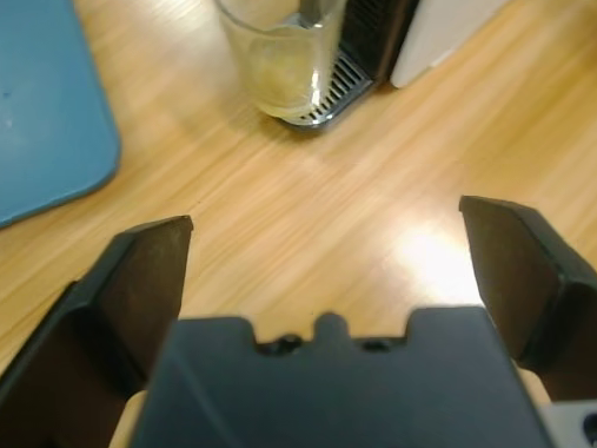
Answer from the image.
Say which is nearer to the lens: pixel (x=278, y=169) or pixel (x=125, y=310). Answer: Measured from the camera, the closer of pixel (x=278, y=169) and pixel (x=125, y=310) is pixel (x=125, y=310).
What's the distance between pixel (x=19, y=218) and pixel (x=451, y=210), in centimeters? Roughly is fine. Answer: The real-world distance between pixel (x=19, y=218) and pixel (x=451, y=210) is approximately 31 cm.
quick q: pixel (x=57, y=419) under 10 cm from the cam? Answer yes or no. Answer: yes
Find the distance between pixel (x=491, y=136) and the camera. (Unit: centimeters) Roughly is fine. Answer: Pixel (x=491, y=136) has a depth from the camera of 28 cm.
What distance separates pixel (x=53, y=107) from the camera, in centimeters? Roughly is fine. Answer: The camera's distance to pixel (x=53, y=107) comes out to 28 cm.
